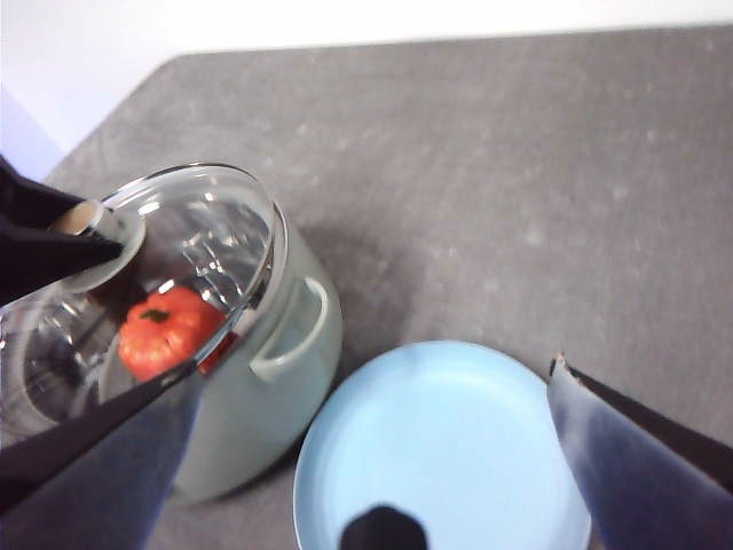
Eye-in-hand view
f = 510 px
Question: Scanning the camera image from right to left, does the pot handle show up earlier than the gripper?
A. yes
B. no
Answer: B.

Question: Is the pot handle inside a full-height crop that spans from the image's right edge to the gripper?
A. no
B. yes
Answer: A.

